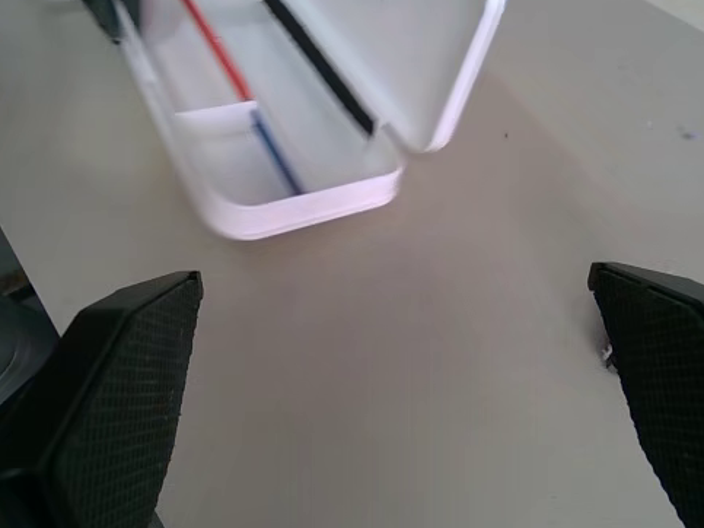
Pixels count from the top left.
point (89,86) depth estimate - 27.8cm
est. distance point (328,202) to point (194,18) - 16.2cm
which nearer point (194,18) or point (538,381) - point (538,381)
point (413,309) z-depth - 22.7cm
distance camera to point (6,366) - 39.9cm
